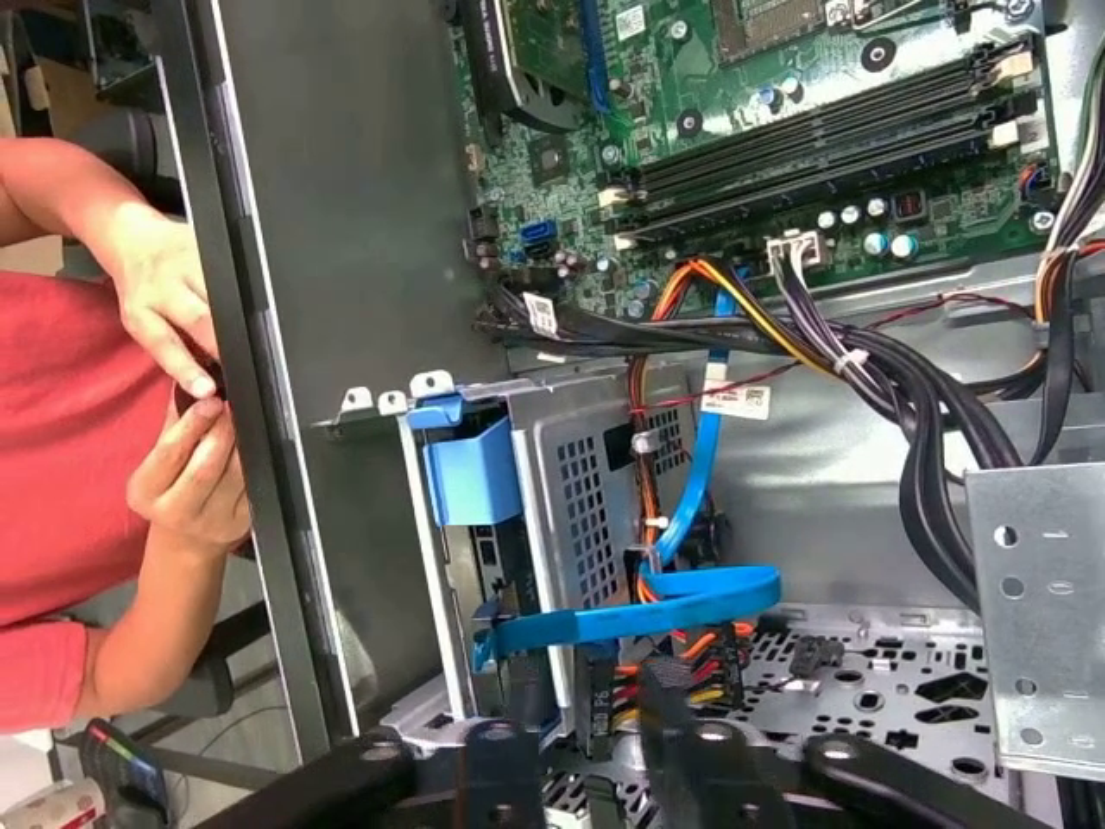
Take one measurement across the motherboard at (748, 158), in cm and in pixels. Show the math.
Real size ≈ 25.3 cm
Edges: (465, 158), (1055, 158)
Size in pixels = 1055 − 465 = 590 px
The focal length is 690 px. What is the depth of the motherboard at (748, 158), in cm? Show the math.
Distance = focal length × real size ÷ size in pixels = 690 × 25.3 ÷ 590 = 29.6 cm
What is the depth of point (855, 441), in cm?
29.4
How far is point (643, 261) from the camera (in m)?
0.314
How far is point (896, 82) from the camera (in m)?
0.247
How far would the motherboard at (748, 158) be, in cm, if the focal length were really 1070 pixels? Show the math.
Distance = focal length × real size ÷ size in pixels = 1070 × 25.3 ÷ 590 = 45.9 cm
